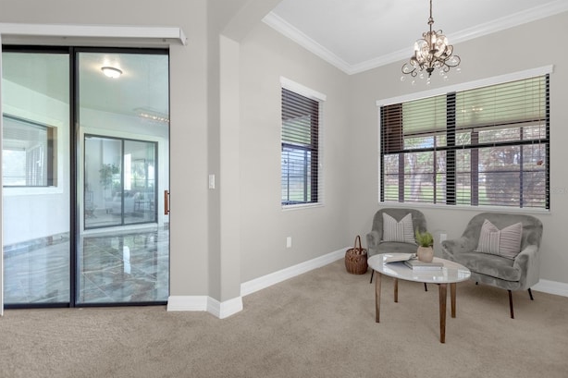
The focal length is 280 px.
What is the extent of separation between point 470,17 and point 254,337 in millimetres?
4089

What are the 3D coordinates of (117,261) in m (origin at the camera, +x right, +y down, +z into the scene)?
(-1.84, 0.80, 3.04)

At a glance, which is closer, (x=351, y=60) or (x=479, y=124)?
(x=479, y=124)

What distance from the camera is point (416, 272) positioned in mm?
2225

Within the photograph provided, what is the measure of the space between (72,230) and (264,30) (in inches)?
115

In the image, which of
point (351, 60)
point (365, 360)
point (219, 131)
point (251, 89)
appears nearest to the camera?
point (365, 360)

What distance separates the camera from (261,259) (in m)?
3.22

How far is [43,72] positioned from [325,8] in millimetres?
2931

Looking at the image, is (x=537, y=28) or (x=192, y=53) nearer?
(x=192, y=53)

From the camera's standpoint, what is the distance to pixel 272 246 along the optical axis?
11.0 feet

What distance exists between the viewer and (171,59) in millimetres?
2602

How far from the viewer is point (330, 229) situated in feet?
14.0

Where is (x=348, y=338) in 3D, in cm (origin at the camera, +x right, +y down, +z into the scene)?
(49, 115, 212)

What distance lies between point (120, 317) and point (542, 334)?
3492 millimetres

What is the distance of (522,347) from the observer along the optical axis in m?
2.01

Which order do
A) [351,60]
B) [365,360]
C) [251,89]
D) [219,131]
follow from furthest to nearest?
[351,60], [251,89], [219,131], [365,360]

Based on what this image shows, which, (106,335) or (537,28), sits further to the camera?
(537,28)

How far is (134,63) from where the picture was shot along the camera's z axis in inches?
108

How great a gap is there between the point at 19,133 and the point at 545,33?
557 cm

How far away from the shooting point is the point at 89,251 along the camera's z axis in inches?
110

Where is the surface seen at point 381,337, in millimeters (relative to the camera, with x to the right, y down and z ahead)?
(751, 1147, 2130)

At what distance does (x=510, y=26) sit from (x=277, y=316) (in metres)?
4.15

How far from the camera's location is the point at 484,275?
2667 millimetres
